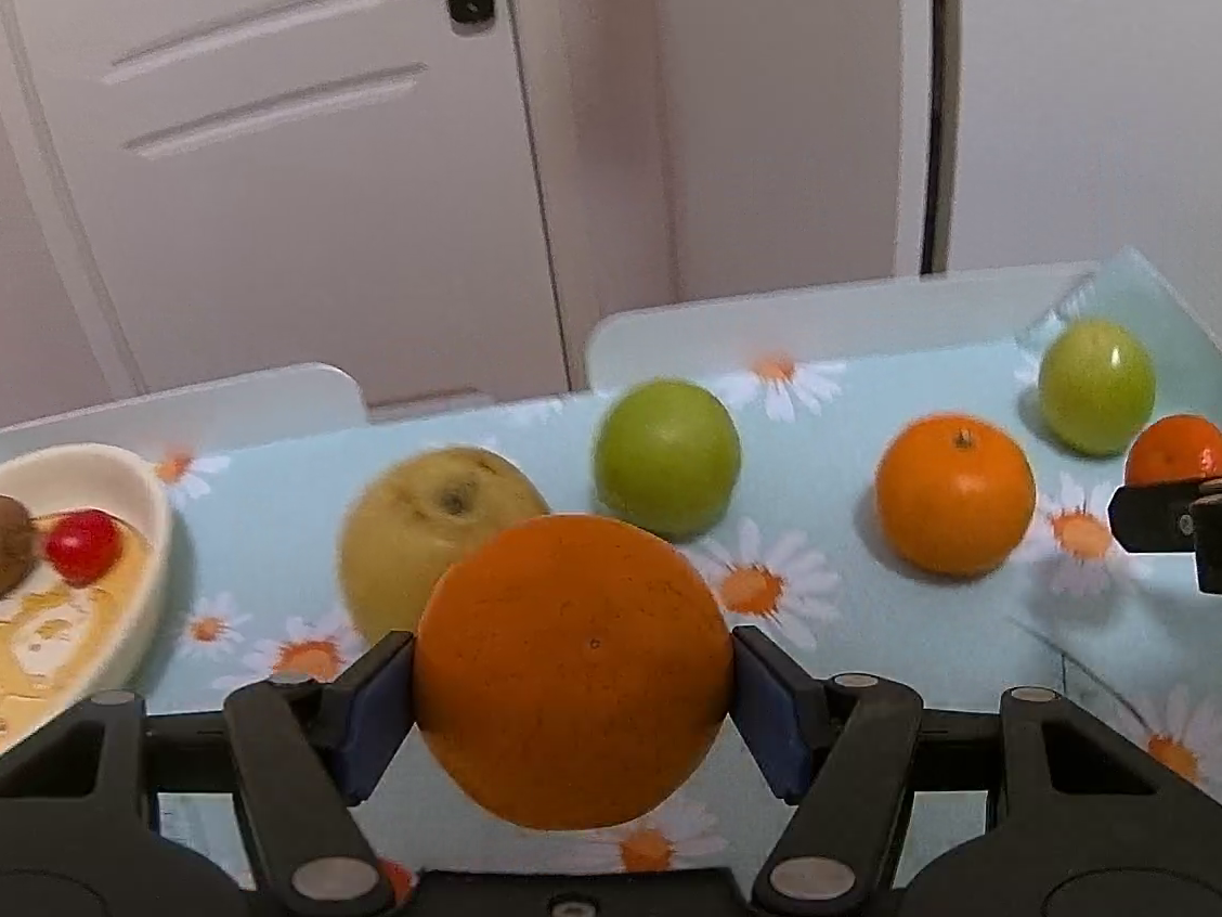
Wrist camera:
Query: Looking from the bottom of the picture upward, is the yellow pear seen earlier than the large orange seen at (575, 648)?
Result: no
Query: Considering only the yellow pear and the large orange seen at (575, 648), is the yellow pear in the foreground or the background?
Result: the background
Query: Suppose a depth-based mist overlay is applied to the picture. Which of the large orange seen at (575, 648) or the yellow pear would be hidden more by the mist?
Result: the yellow pear
